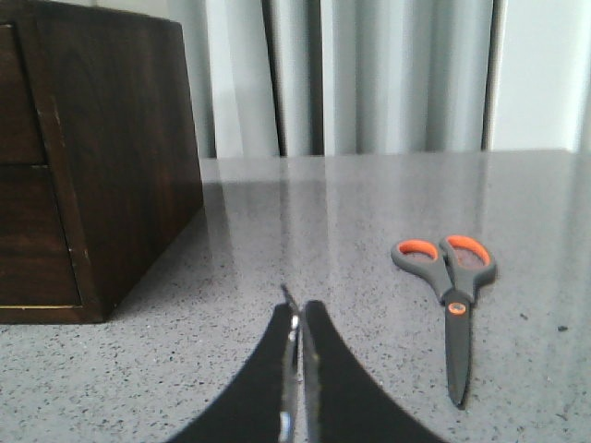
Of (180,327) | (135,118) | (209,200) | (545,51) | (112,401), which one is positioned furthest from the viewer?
(545,51)

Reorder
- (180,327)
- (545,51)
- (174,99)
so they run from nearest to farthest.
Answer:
(180,327) → (174,99) → (545,51)

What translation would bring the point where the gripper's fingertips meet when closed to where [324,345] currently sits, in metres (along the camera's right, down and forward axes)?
(0.004, -0.005, -0.027)

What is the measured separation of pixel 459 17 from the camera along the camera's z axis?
2.180 feet

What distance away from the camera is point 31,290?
30.6 cm

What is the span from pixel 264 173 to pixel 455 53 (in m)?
0.34

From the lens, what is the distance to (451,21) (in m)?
0.68

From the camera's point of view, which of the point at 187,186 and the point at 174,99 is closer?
the point at 174,99

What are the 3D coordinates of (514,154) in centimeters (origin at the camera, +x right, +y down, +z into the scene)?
(32.4, -8.6, 68.4)

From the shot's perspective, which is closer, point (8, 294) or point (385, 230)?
point (8, 294)

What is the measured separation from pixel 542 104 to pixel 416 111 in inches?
7.21

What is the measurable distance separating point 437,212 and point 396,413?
1.426 feet

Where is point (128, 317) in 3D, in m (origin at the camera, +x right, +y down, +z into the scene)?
(-0.120, 0.074, 0.320)

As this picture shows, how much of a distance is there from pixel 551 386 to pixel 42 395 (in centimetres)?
27.3

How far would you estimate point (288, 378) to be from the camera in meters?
0.08

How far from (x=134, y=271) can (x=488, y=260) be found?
0.28 metres

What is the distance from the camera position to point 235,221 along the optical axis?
48.8 centimetres

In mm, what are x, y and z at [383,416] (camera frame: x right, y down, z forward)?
(12, 30, 67)

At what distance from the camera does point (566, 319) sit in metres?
0.29

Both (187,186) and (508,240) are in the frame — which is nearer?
(508,240)

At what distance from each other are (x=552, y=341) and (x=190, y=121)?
38.5 cm

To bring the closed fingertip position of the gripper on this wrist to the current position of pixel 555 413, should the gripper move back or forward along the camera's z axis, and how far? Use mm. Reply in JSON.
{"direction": "forward", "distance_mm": 102}

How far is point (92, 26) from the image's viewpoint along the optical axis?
30.1 centimetres

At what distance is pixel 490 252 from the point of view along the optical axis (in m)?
0.39

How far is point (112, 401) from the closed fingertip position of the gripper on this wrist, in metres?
0.18

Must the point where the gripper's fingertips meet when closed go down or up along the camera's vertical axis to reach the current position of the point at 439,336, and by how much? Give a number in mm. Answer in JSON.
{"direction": "down", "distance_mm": 45}

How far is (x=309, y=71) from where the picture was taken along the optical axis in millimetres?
721
